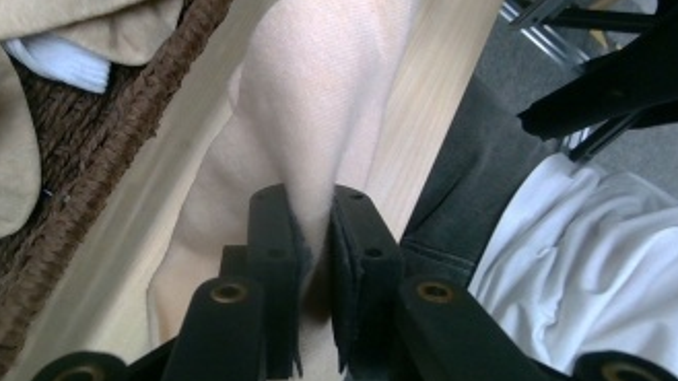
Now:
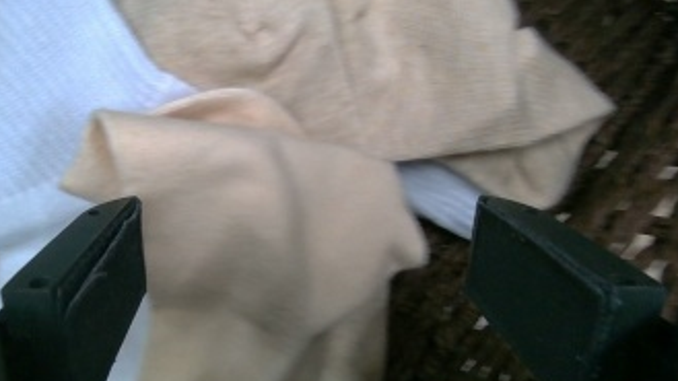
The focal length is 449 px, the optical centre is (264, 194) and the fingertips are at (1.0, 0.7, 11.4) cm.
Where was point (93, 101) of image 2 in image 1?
out of view
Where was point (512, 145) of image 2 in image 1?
[93, 13]
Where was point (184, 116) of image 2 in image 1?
out of view
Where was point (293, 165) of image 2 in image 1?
out of view
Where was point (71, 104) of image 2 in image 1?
out of view
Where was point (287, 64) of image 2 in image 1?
out of view
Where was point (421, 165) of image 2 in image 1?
[44, 40]
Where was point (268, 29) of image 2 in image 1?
out of view
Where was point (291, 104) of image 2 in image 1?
out of view
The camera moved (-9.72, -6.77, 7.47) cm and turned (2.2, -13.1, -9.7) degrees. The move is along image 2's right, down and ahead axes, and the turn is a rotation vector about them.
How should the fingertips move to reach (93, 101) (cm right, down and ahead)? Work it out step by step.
Match in image 1: out of view, so can't triangulate
Estimated depth ~ 13.2 cm
Right of the camera = (x - centre x) * depth / focal length = (93 - 264) * 13.2 / 449 = -5.0 cm
Down from the camera = (y - centre y) * depth / focal length = (101 - 194) * 13.2 / 449 = -2.7 cm
From the fingertips = (right, down, depth) - fingertips = (-5.0, -2.7, 13.2) - (1.0, 0.7, 11.4) = (-6.0, -3.4, 1.8) cm
If I closed now, would that point be between the fingertips? no
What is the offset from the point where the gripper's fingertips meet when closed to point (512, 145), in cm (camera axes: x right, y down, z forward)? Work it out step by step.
Match in image 1: (93, 13)
Lens distortion: small
With the camera's turn undone = (93, 13) rotated by (-2.2, 13.1, 9.7) degrees = (233, 25)
Parallax in x = 233 - 512 = -279 px
Pixels from centre = 233 - 264 = -31 px
Depth = (focal length * move right - pixels from centre * move ahead) / parallax = (449 * (-9.72) - (-31) * 7.47) / (-279) = (-4364.28 - (-231.57)) / (-279) = -4132.71 / (-279) = 14.8 cm
Right of the camera = (x - centre x) * depth / focal length = (512 - 264) * 14.8 / 449 = 8.2 cm
Down from the camera = (y - centre y) * depth / focal length = (145 - 194) * 14.8 / 449 = -1.6 cm
From the fingertips = (right, down, depth) - fingertips = (8.2, -1.6, 14.8) - (1.0, 0.7, 11.4) = (7.2, -2.3, 3.4) cm
If I closed now, would that point be between the fingertips? no
